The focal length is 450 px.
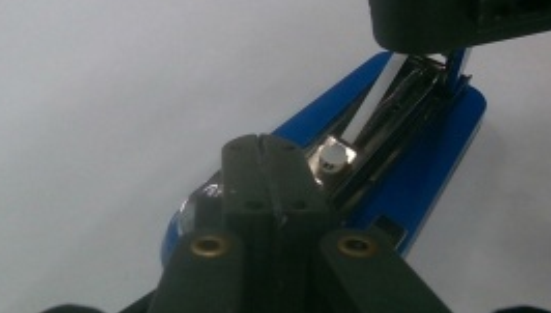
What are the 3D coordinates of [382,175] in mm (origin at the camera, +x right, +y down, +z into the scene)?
(30, 5, 136)

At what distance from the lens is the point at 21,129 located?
154mm

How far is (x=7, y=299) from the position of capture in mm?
115

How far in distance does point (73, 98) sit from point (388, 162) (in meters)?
0.118

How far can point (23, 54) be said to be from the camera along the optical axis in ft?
0.588

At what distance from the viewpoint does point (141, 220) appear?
0.452ft

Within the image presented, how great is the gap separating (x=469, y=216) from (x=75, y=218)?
128mm

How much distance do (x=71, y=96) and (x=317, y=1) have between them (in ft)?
0.449

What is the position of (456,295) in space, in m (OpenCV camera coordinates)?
(0.052, 0.040, 0.140)

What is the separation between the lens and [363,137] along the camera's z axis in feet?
0.437

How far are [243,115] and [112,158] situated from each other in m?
0.053

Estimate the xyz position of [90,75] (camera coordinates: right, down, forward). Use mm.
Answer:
(-77, -33, 177)

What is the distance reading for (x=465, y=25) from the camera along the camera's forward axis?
0.303ft

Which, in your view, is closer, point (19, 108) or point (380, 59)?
point (19, 108)

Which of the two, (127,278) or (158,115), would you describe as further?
(158,115)

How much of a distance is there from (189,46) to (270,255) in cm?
15.3

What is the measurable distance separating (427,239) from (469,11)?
82 millimetres

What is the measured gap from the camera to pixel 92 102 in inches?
6.60

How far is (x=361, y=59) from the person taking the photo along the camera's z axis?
0.211 meters

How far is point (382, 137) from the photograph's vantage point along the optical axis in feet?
0.455

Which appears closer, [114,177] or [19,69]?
[114,177]

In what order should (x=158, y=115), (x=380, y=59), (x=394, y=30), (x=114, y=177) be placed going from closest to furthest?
(x=394, y=30)
(x=114, y=177)
(x=158, y=115)
(x=380, y=59)

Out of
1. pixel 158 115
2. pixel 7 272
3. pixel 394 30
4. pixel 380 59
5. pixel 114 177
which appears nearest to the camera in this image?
pixel 394 30
